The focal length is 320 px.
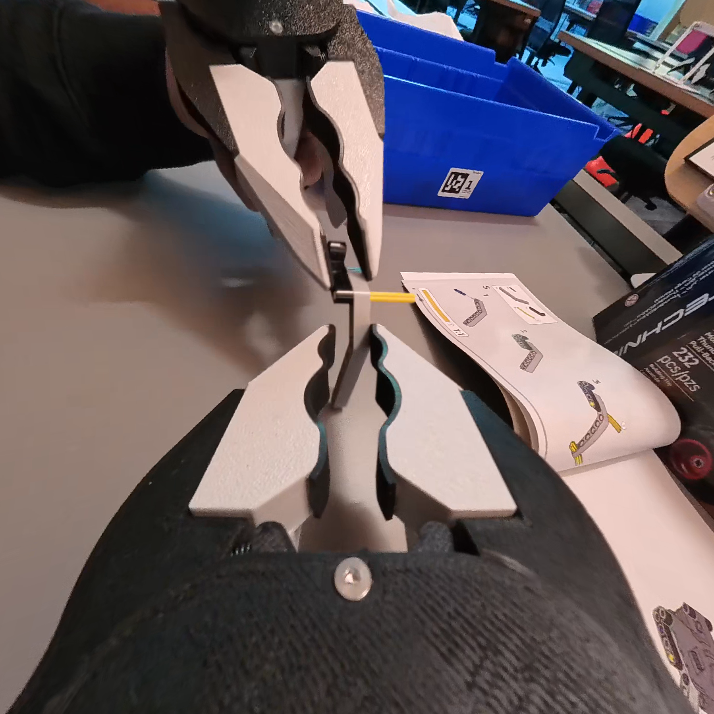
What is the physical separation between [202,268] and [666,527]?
336 millimetres

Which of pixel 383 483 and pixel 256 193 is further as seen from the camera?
pixel 256 193

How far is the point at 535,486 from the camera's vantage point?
0.225 ft

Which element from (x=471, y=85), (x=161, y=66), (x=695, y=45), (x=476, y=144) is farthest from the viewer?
(x=695, y=45)

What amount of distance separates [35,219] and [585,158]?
48.3cm

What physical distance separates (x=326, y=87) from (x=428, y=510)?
17.5cm

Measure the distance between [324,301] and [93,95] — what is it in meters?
0.177

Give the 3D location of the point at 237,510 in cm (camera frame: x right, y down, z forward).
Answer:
(-2.4, 3.0, 6.3)

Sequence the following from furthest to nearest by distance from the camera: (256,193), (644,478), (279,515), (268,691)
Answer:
(644,478) > (256,193) > (279,515) > (268,691)

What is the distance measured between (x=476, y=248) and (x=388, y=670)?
0.345 m

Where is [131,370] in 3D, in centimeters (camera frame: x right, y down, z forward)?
(-12.0, 0.7, 16.9)

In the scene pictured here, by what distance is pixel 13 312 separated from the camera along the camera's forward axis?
170mm

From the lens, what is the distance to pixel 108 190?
0.789ft

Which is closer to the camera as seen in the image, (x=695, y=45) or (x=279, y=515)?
(x=279, y=515)

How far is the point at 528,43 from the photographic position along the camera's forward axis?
3.627 meters

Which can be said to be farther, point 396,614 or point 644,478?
point 644,478

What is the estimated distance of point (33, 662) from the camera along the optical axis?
0.105 meters

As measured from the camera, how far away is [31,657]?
0.106 metres

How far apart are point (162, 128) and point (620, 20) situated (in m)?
4.660

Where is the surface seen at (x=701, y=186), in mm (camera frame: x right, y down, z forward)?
(304, -150, 287)

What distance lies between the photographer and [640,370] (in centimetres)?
22.6

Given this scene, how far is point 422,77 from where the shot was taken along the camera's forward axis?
41.0cm

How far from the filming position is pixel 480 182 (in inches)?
13.26
